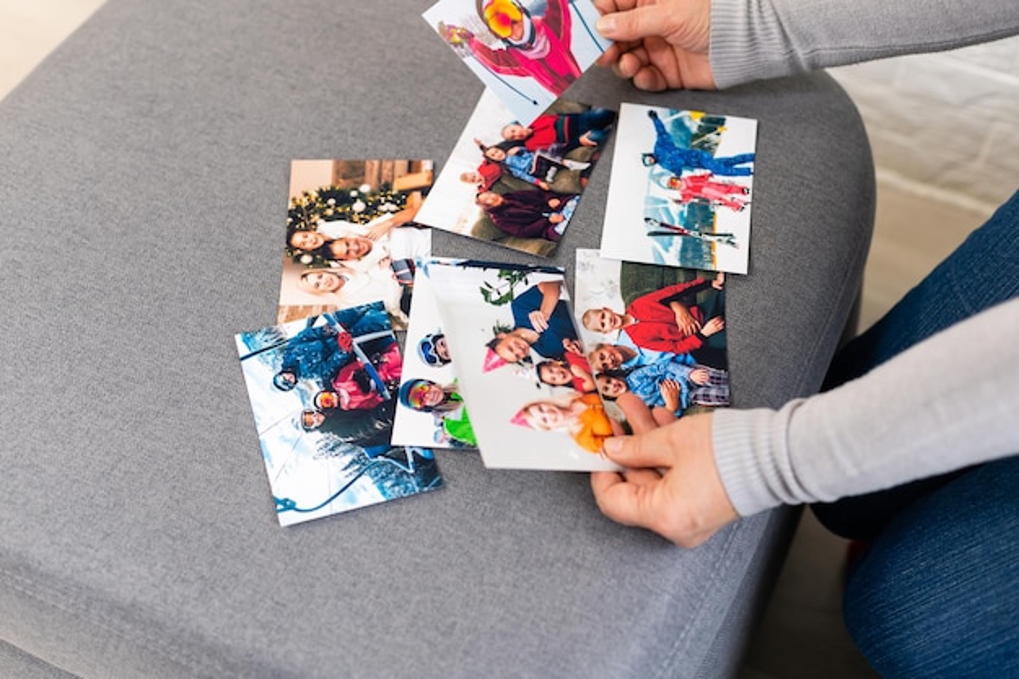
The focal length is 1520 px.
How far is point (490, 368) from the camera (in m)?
1.008
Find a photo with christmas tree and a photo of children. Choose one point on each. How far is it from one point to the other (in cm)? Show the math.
Photo with christmas tree: at (354, 235), depth ≈ 109.2 cm
Photo of children: at (331, 414), depth ≈ 101.1 cm
Offset in the image plane ≈ 12.5 cm
Depth offset = 109.2 − 101.1 = 8.1 cm
Distance = √(offset in the image plane² + depth offset²) = √(12.5² + 8.1²) = 14.9 cm
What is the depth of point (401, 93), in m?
1.161
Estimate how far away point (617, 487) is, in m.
0.955
